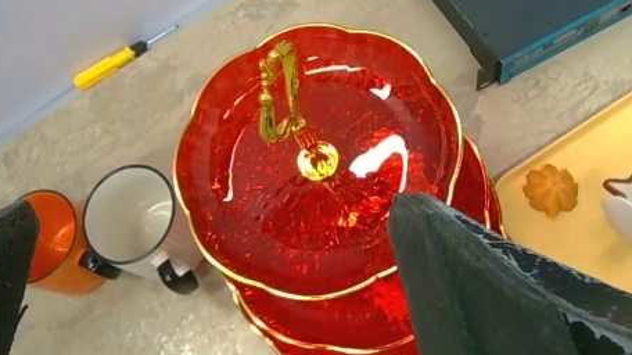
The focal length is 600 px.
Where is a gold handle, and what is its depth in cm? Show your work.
Location: (316, 156)
Edges: (263, 59), (313, 179)
Size in the image = √((313 - 263)² + (179 - 59)²) = 130 px
Real size ≈ 7.7 cm
Depth = focal length · real size / size in the image = 600 · 7.7 / 130 = 35.5 cm
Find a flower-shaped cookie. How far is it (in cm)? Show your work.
Location: (549, 189)
Edges: (528, 200), (574, 180)
Size in the image = √((574 - 528)² + (200 - 180)²) = 50 px
Real size ≈ 4.2 cm
Depth = focal length · real size / size in the image = 600 · 4.2 / 50 = 50.4 cm
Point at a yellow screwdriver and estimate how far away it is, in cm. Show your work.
Location: (100, 71)
Edges: (76, 85), (170, 26)
Size in the image = √((170 - 76)² + (85 - 26)²) = 111 px
Real size ≈ 13.4 cm
Depth = focal length · real size / size in the image = 600 · 13.4 / 111 = 72.4 cm
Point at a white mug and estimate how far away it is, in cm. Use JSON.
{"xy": [148, 217], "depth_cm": 57.0}
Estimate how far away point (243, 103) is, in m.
0.36
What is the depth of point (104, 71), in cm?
71.8
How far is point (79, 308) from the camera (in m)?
0.59
